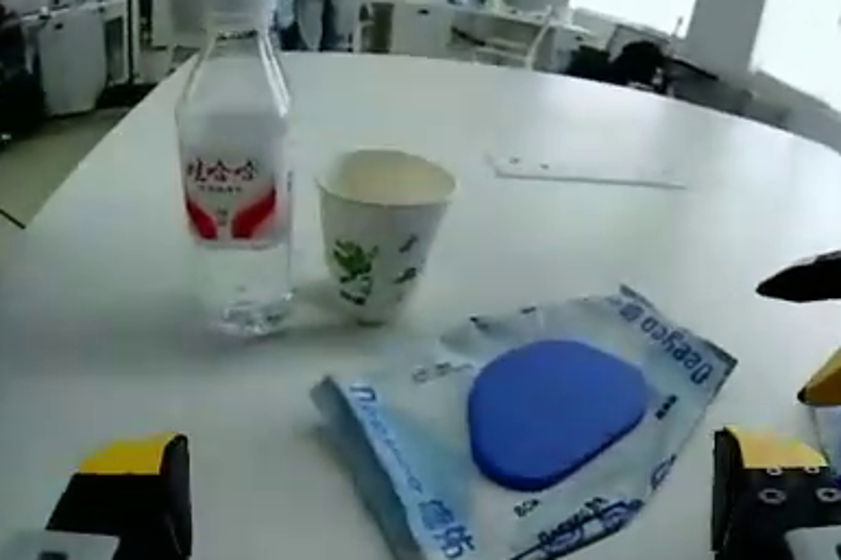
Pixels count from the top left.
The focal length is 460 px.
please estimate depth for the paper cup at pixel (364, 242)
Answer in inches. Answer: 8.9 in.
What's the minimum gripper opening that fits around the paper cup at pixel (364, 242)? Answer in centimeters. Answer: 5.8 cm
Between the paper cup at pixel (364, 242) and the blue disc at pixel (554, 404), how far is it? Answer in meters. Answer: ~0.123 m
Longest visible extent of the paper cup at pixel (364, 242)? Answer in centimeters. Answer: Looks like 9.4 cm.
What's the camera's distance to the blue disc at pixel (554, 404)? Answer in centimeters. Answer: Roughly 21.4 cm.
